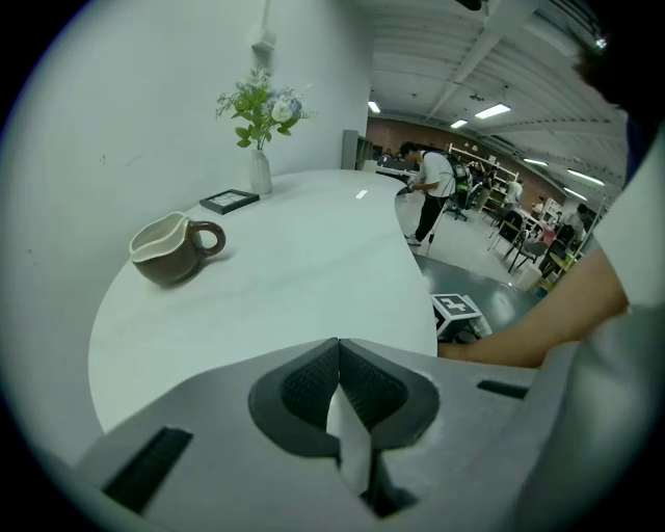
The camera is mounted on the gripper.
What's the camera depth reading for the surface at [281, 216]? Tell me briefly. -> Around 30.1 centimetres.
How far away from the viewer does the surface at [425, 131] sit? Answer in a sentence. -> The depth is 263.5 centimetres.
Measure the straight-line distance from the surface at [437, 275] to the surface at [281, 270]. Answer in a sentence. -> My estimate is 138.0 centimetres.
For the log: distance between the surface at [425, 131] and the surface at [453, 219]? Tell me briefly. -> Close to 222.9 centimetres.
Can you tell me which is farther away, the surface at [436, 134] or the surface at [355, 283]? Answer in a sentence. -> The surface at [436, 134] is further.
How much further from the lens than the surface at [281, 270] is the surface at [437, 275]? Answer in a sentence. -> That's about 99.5 centimetres.
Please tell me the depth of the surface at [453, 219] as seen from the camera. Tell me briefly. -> 254.8 centimetres, roughly.
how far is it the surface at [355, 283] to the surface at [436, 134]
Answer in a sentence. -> My estimate is 459.3 centimetres.
